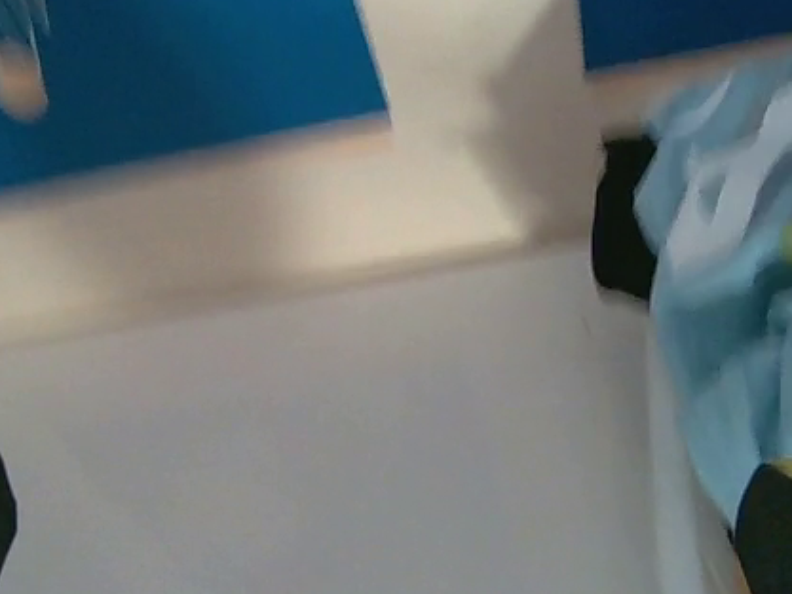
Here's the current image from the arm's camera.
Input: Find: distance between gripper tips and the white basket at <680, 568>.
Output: 226 mm
